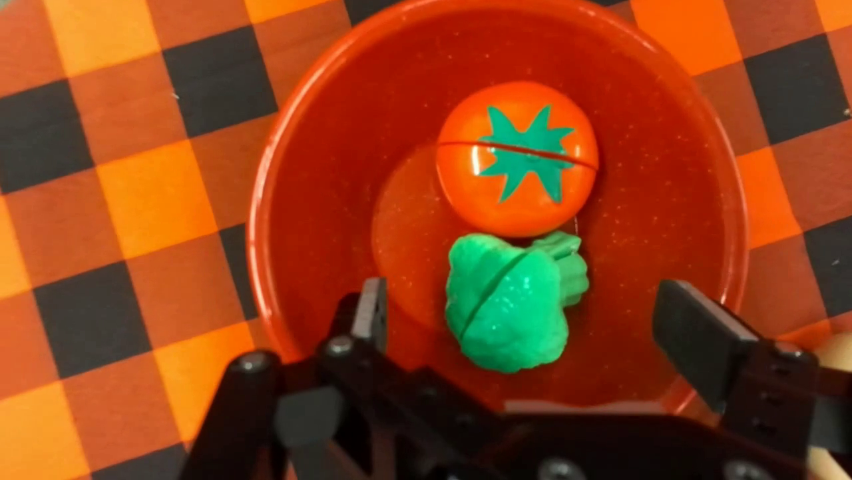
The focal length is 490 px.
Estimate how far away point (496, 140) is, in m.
0.167
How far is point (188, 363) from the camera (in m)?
0.206
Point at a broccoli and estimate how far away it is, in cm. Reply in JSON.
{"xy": [508, 307], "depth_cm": 15.6}
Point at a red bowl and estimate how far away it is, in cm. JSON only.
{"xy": [319, 200], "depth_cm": 18.0}
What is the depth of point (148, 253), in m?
0.206
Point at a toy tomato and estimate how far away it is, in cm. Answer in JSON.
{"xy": [520, 179], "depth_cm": 16.7}
